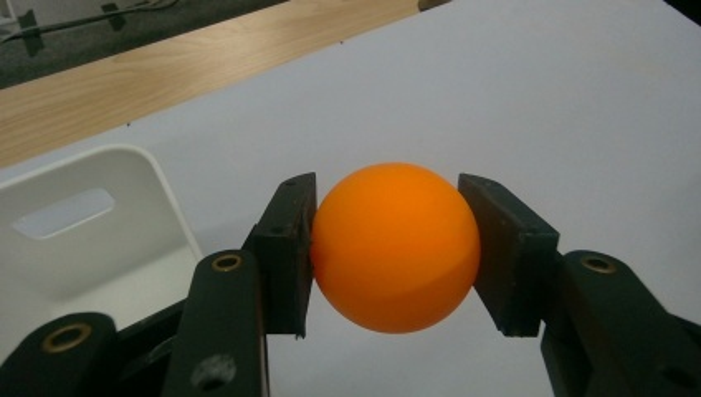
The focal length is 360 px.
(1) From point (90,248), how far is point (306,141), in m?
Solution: 0.163 m
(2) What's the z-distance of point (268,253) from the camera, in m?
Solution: 0.075 m
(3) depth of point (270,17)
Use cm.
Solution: 38.5 cm
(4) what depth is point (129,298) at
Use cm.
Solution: 22.5 cm
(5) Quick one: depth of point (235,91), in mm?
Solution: 310 mm
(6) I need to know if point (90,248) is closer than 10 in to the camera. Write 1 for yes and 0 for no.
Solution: 1
